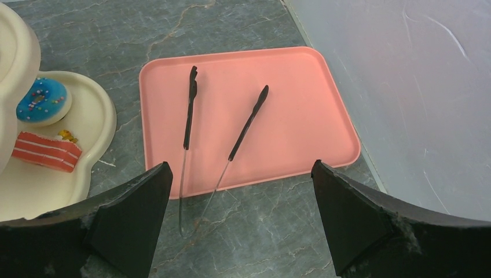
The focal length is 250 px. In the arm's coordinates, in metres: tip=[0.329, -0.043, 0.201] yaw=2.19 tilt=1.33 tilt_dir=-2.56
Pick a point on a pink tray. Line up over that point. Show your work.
Pink tray: pixel (300, 132)
Going straight down, the gripper lands at: (225, 215)
Error right in the image ≈ 0.111 m
Error up in the image ≈ 0.123 m
Image right, in the arm's axes = (cos(yaw), sin(yaw)) = (cos(2.19), sin(2.19)) = (-0.580, 0.814)
Image up, in the arm's axes = (-sin(yaw), cos(yaw)) = (-0.814, -0.580)
Move = error right * image right + error up * image up = 0.111 * (-0.580, 0.814) + 0.123 * (-0.814, -0.580) = (-0.165, 0.019) m
New position = tip + move = (0.329, -0.043) + (-0.165, 0.019) = (0.164, -0.024) m
Length of the move = sqrt((-0.165)^2 + 0.019^2) = 0.166 m
Lined up to begin with (within 0.02 m)? 0.166 >= 0.02, so no
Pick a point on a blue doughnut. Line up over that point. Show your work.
Blue doughnut: pixel (43, 101)
Going straight down, the gripper lands at: (225, 215)
Error right in the image ≈ -0.239 m
Error up in the image ≈ 0.133 m
Image right, in the arm's axes = (cos(yaw), sin(yaw)) = (cos(2.19), sin(2.19)) = (-0.580, 0.814)
Image up, in the arm's axes = (-sin(yaw), cos(yaw)) = (-0.814, -0.580)
Move = error right * image right + error up * image up = -0.239 * (-0.580, 0.814) + 0.133 * (-0.814, -0.580) = (0.030, -0.272) m
New position = tip + move = (0.329, -0.043) + (0.030, -0.272) = (0.359, -0.315) m
Length of the move = sqrt(0.030^2 + (-0.272)^2) = 0.274 m
Lined up to begin with (within 0.02 m)? 0.274 >= 0.02, so no
